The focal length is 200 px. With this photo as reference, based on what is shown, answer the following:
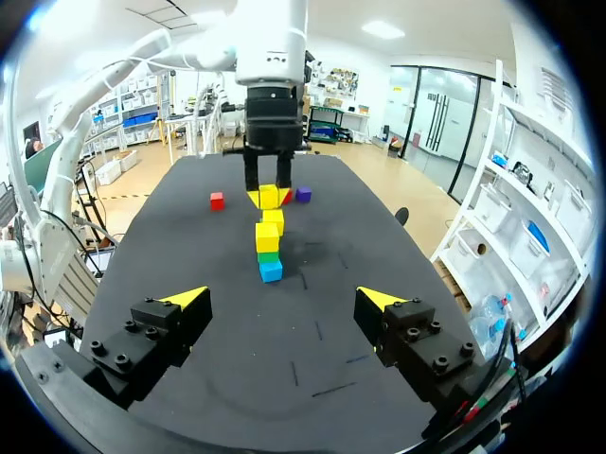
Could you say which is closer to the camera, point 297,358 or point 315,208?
point 297,358

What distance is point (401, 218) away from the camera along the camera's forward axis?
2.853 ft

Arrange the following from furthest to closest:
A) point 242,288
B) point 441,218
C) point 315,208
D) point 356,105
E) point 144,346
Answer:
point 356,105, point 441,218, point 315,208, point 242,288, point 144,346

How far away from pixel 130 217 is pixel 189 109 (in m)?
1.371

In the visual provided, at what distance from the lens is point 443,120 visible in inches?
103.80

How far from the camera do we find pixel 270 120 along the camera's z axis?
0.754 ft

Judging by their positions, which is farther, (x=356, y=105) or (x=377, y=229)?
(x=356, y=105)

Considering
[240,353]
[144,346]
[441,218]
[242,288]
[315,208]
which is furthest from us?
[441,218]

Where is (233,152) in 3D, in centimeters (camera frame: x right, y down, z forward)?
(-8.3, -9.9, 27.4)

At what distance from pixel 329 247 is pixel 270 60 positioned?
33.5 centimetres

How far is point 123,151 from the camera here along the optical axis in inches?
97.14

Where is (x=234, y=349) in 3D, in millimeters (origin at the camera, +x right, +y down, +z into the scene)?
(-71, 167, 212)

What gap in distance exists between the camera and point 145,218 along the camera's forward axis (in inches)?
15.41

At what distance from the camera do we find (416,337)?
51 millimetres

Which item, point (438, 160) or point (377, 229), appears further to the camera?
point (438, 160)

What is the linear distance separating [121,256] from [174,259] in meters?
0.131

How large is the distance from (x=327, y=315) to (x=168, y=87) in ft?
15.637

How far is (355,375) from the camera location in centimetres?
19.2

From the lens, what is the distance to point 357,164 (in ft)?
10.086

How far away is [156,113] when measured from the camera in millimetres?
3090

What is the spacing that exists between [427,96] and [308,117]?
269.9 centimetres

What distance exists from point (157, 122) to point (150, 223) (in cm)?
424.2

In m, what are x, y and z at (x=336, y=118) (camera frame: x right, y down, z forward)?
(1.071, -2.321, 4.085)
